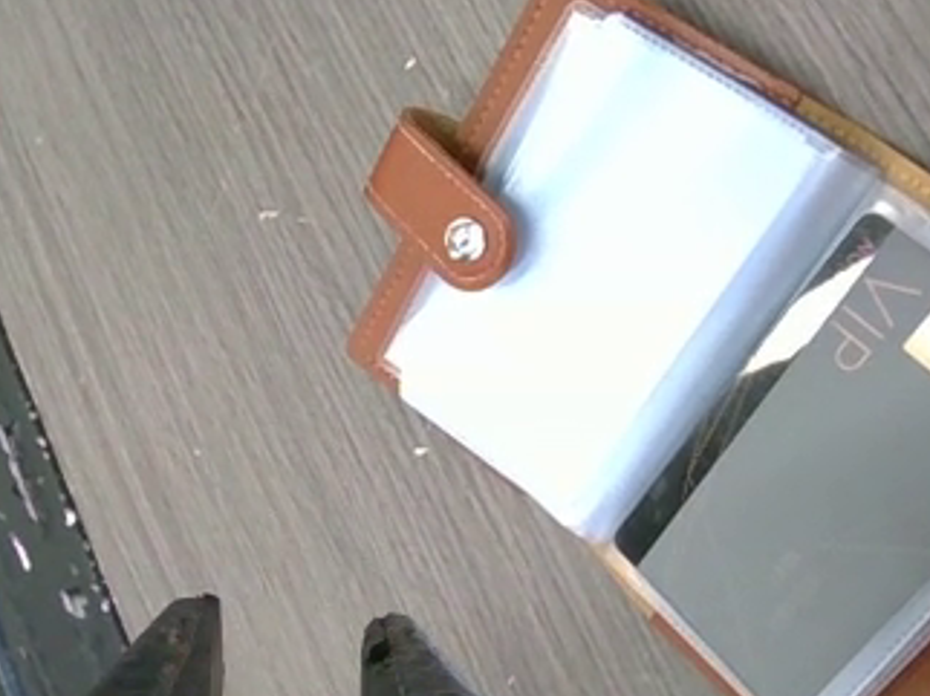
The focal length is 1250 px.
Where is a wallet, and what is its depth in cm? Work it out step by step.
Position in the image: (899, 639)
Edges: (588, 539), (925, 170)
Apparent size = √((925 - 588)² + (539 - 170)²) = 500 px
Real size ≈ 9.9 cm
Depth = focal length · real size / apparent size = 1250 · 9.9 / 500 = 24.8 cm
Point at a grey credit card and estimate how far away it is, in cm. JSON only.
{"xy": [891, 446], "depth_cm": 22.9}
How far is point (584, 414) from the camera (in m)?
0.271
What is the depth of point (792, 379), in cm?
24.2
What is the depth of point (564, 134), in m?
0.260
